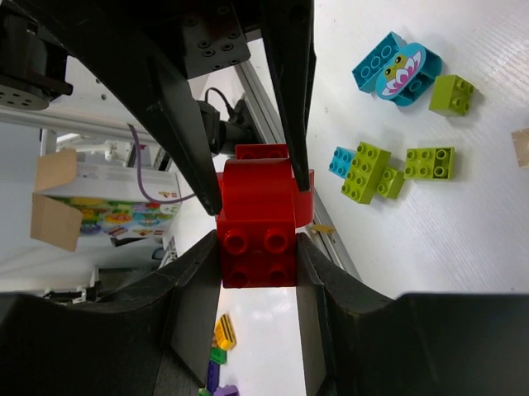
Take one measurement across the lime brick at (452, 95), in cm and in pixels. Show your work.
Actual size ≈ 3.5 cm
Opposite edges: (433, 91), (469, 100)
Apparent size = √((469 − 433)² + (100 − 91)²) = 37 px
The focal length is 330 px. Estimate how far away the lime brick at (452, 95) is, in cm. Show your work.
Distance from the camera = focal length × actual size ÷ apparent size = 330 × 3.5 ÷ 37 = 31.2 cm
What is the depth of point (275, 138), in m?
0.57
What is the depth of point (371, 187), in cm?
35.7
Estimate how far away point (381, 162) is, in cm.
34.8
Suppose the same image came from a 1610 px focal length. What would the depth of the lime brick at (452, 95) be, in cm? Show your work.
Distance from the camera = focal length × actual size ÷ apparent size = 1610 × 3.5 ÷ 37 = 152.3 cm
